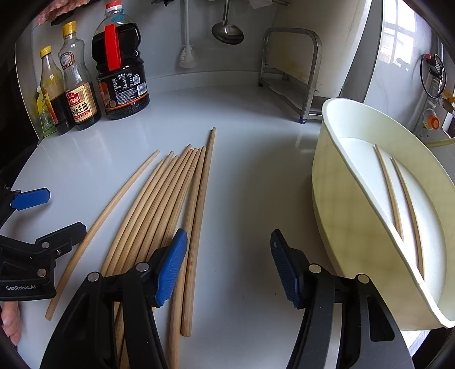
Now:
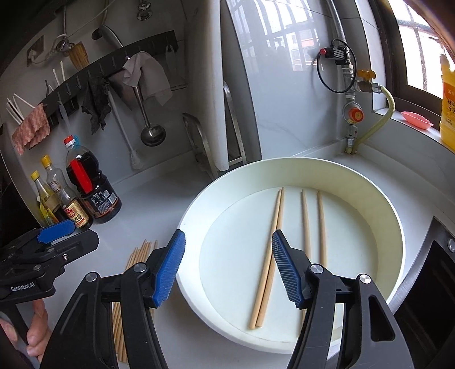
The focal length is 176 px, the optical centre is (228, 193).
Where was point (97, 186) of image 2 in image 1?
[126, 67]
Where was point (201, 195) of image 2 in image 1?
[328, 102]
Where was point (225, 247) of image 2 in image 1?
hidden
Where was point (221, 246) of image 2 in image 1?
hidden
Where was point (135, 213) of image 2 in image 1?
[170, 112]
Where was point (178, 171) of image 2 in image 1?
[234, 87]
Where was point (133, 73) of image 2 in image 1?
out of view
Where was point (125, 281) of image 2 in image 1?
on the gripper
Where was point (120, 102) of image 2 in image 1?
out of view
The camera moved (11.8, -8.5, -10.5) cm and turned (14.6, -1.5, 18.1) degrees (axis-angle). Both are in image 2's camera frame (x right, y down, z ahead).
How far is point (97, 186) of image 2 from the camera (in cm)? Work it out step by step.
Match in image 1: (126, 67)
Lens distortion: too large to triangulate
Depth ≈ 36.8 cm
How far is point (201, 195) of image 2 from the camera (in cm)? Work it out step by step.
Match in image 1: (328, 102)
Lens distortion: too large to triangulate
Depth ≈ 26.3 cm
